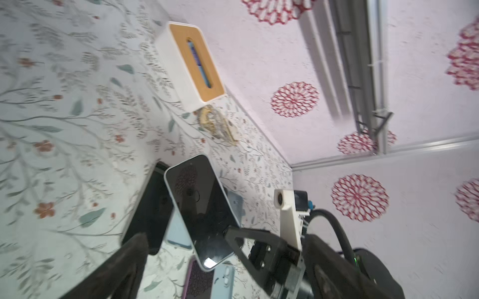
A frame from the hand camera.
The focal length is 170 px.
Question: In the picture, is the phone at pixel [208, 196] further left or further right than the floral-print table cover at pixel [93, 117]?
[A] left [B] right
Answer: B

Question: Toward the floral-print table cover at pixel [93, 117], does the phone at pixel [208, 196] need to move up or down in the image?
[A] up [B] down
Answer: A

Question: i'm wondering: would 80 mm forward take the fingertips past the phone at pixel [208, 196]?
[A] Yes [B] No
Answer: B

